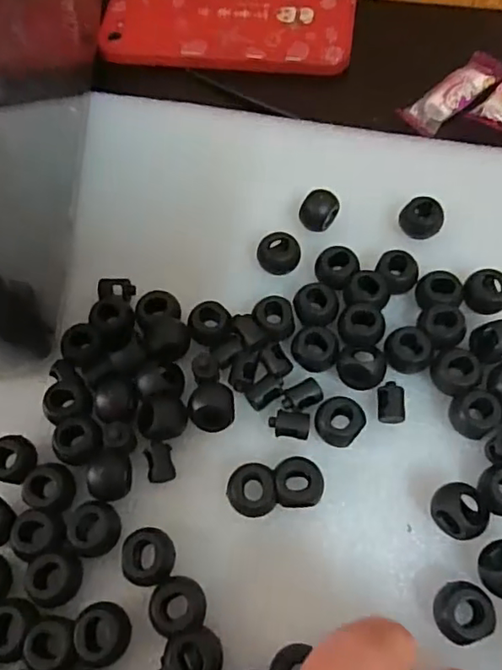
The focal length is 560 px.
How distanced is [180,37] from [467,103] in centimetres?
15.6

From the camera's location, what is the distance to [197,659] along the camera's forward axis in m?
0.171

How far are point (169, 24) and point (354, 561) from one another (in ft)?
0.951

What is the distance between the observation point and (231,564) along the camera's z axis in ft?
0.630

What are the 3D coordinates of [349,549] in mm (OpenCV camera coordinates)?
(33, 73, 192)

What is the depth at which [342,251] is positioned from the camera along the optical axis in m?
0.229

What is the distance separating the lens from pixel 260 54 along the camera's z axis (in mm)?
299

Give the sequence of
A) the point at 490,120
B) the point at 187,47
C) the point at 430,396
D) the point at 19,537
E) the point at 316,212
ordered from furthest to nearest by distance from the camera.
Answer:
the point at 187,47
the point at 490,120
the point at 316,212
the point at 430,396
the point at 19,537

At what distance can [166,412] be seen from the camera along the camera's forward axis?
201mm

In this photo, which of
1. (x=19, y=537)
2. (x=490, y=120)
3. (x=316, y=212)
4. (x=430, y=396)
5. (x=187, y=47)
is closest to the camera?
(x=19, y=537)

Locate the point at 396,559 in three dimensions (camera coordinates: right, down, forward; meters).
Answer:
(0.049, 0.075, 0.190)

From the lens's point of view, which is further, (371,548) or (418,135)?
(418,135)

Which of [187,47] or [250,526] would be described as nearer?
[250,526]

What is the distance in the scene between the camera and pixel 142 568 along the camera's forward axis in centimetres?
18.2

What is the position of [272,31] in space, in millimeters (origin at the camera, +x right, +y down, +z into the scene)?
(12, -165, 307)

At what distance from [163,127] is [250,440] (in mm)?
165

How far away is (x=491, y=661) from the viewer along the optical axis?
17.5 cm

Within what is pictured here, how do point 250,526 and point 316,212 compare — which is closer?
point 250,526

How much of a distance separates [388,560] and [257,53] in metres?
0.254

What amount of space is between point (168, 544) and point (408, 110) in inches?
9.01

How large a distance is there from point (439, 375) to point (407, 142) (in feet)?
0.423

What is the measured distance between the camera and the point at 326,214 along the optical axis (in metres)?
0.241

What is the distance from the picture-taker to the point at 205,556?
0.193 m
